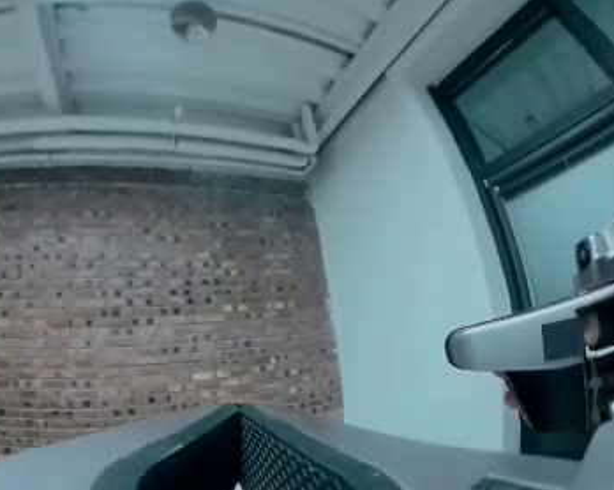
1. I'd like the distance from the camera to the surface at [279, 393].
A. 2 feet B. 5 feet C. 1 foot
B.
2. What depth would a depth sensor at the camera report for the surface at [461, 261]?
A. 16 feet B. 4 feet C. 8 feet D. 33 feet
B.
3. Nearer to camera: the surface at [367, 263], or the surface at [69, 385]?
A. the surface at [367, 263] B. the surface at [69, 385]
B.
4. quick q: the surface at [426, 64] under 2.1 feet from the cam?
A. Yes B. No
B.
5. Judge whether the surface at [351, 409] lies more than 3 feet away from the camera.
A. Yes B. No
A.
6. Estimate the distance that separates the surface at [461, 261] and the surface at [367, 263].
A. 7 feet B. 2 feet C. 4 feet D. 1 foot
B.
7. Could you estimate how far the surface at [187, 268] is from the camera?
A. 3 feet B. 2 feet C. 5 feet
C.
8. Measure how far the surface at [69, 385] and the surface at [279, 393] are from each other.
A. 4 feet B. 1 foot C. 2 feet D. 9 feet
A.
